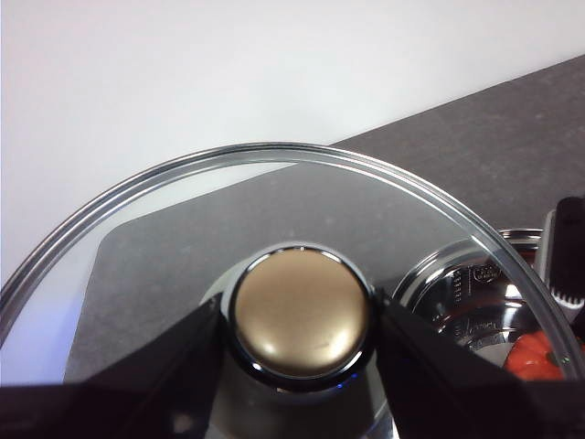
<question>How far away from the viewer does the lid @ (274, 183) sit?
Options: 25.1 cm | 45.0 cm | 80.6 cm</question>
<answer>80.6 cm</answer>
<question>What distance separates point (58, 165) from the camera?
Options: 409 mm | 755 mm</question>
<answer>755 mm</answer>
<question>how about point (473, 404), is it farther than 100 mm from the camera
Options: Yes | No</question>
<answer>No</answer>
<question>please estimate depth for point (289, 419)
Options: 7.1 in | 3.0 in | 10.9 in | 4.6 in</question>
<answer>4.6 in</answer>
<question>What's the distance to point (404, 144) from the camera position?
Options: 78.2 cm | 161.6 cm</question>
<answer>78.2 cm</answer>
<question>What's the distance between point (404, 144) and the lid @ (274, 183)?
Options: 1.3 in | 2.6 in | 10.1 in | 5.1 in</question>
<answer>10.1 in</answer>
